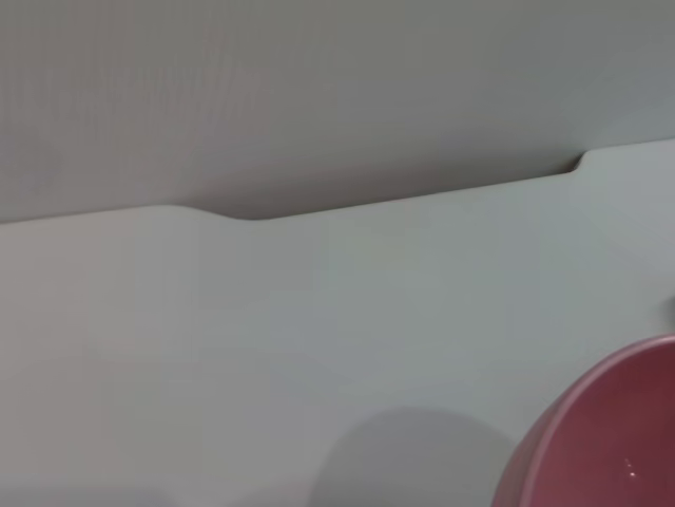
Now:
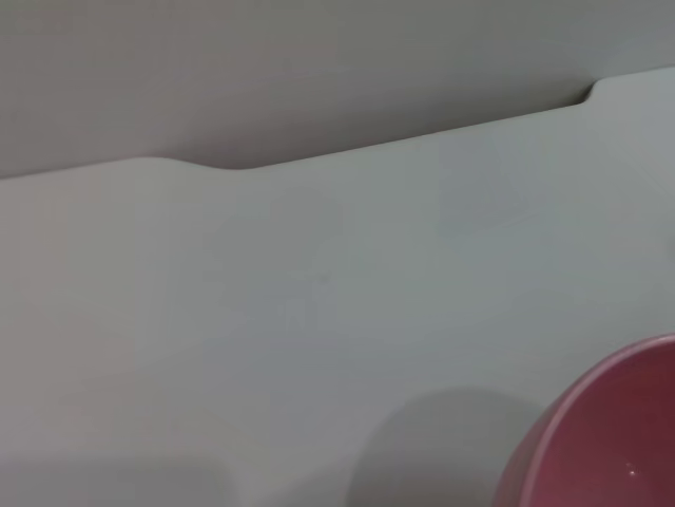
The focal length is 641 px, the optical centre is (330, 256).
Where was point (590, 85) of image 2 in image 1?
[579, 155]
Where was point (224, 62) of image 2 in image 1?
[246, 123]
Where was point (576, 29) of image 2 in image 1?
[570, 104]
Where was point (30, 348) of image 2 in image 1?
[53, 382]
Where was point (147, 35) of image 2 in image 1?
[180, 97]
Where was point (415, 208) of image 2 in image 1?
[414, 265]
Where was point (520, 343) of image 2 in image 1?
[509, 400]
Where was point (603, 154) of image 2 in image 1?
[591, 222]
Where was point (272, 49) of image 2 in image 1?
[291, 112]
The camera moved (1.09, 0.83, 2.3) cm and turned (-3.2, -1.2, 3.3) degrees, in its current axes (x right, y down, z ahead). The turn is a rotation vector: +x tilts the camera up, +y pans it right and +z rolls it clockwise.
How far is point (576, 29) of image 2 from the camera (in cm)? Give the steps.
Match in image 1: (570, 104)
Lens distortion: small
With the camera's turn undone = (570, 104) rotated by (3.2, 1.2, -3.3) degrees = (579, 50)
Shift in y = 50 − 29 = 21 px
Pixels from centre = 50 − 256 = -206 px
Depth = (focal length × move down − pixels from centre × move ahead) / shift = (641 × 0.83 − (-206) × 2.3) / 21 = (532.03 − (-473.8)) / 21 = 1005.83 / 21 = 47.9 cm
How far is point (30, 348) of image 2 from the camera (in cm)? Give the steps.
Match in image 1: (53, 382)
Lens distortion: small
With the camera's turn undone = (53, 382) rotated by (3.2, 1.2, -3.3) degrees = (78, 359)
Shift in x = 78 − 30 = 48 px
Pixels from centre = 78 − 330 = -252 px
Depth = (focal length × move right − pixels from centre × move ahead) / shift = (641 × 1.09 − (-252) × 2.3) / 48 = (698.69 − (-579.6)) / 48 = 1278.29 / 48 = 26.6 cm
